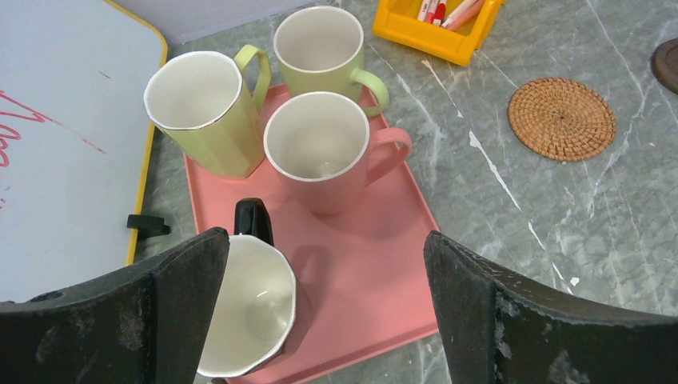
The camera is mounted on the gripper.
Distance from camera to the spot at 364,265 minus distance to the spot at 538,328: what is it? Tell me briefly. Just about 26.0 cm.
Distance from camera to the spot at 69,54 minus distance to the spot at 452,270: what is it? Tell me briefly. Just about 22.8 cm.
How far away from the viewer does the spot at 142,149 sit? Answer in a sentence. That's 36.6 cm.
